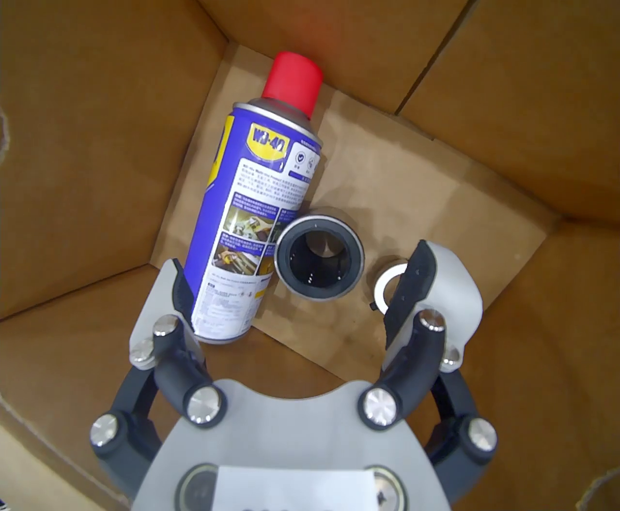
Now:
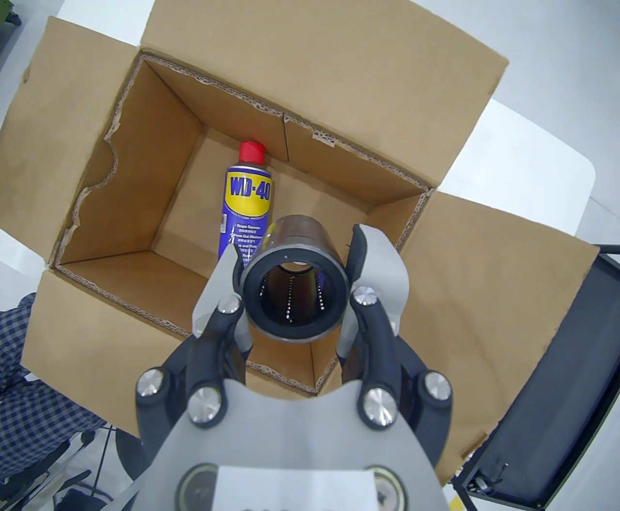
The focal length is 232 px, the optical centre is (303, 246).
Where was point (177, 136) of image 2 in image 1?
[169, 55]
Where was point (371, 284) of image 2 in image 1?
moved
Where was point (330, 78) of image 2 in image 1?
out of view
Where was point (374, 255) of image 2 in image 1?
moved
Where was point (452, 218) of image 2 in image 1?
out of view
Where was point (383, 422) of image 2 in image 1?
on the gripper
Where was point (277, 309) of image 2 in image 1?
moved
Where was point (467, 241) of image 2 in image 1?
out of view
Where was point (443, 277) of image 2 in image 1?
out of view
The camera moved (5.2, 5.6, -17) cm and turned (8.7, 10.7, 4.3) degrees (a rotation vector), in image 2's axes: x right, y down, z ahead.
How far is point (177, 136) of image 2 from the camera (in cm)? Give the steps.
In image 1: (169, 55)
Lens distortion: too large to triangulate
Depth ≈ 30.5 cm
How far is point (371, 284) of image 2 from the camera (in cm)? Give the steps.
In image 1: it moved, so can't triangulate
Depth ≈ 9.6 cm
